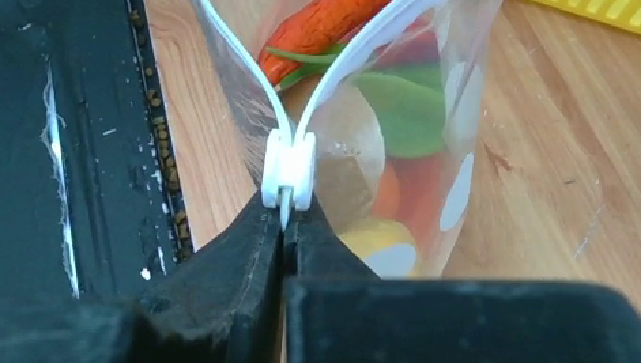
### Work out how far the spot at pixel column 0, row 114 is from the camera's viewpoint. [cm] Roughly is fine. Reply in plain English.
From the viewpoint of this photo, the spot at pixel column 0, row 114 is 40 cm away.

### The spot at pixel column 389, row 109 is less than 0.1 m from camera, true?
No

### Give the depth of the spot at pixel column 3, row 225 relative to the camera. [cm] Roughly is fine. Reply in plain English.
Measured from the camera, the spot at pixel column 3, row 225 is 37 cm away.

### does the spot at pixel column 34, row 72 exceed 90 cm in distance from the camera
No

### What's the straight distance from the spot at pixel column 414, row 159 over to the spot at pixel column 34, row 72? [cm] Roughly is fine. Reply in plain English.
The real-world distance between the spot at pixel column 414, row 159 and the spot at pixel column 34, row 72 is approximately 35 cm.

